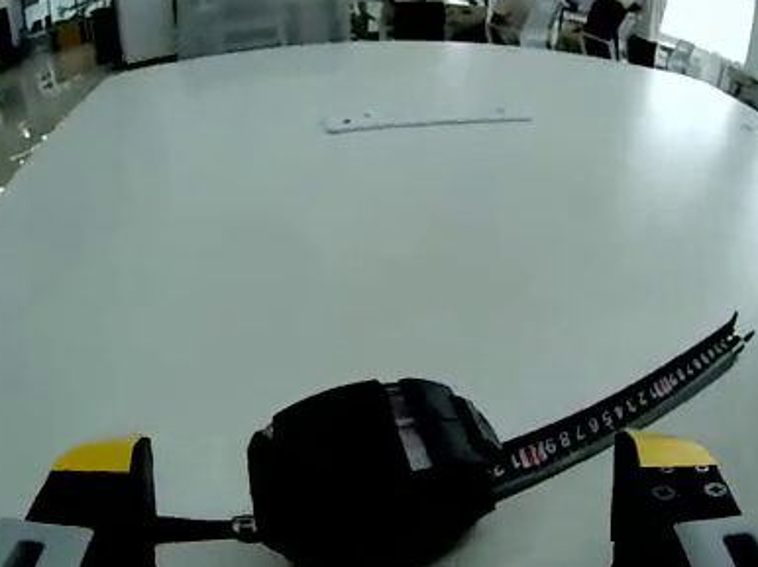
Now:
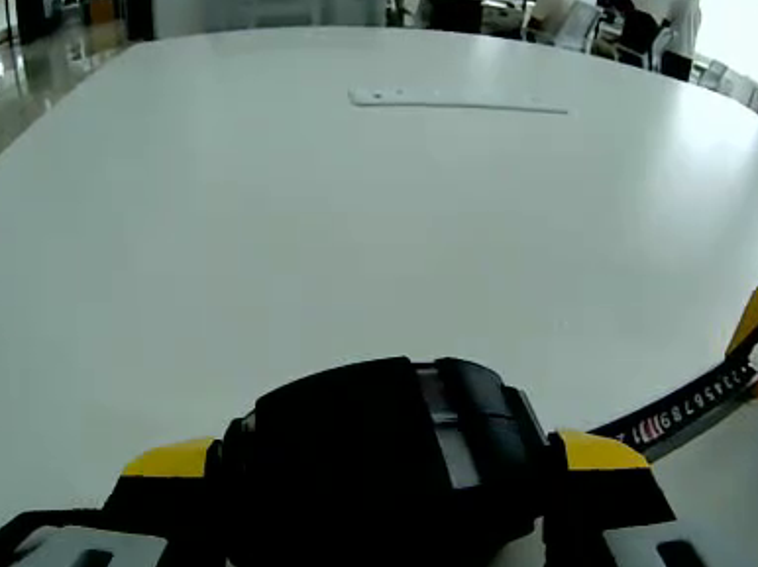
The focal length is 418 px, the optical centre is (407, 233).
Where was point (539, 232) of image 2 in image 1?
[516, 244]
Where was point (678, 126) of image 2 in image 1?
[649, 118]
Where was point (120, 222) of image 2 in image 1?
[122, 269]
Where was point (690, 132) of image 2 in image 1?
[661, 123]
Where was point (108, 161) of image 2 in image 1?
[99, 207]
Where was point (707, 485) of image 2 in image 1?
hidden
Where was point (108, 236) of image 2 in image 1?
[112, 284]
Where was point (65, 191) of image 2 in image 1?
[61, 240]
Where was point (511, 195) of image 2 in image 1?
[488, 209]
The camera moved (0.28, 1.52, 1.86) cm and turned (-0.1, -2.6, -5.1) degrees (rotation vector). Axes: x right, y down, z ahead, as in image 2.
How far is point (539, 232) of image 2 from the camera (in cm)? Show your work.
Match in image 1: (516, 244)
Lens distortion: small
With the camera's turn undone = (516, 244) rotated by (0.1, 2.6, 5.1) degrees = (535, 254)
Shift in y = 254 - 232 = 22 px
Pixels from centre = 254 - 233 = 21 px
Depth = (focal length * move down - pixels from centre * move ahead) / shift = (418 * 1.52 - 21 * 1.86) / 22 = (635.36 - 39.06) / 22 = 596.3 / 22 = 27.1 cm
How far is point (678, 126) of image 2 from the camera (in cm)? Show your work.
Match in image 1: (649, 118)
Lens distortion: too large to triangulate
Depth ≈ 50.4 cm
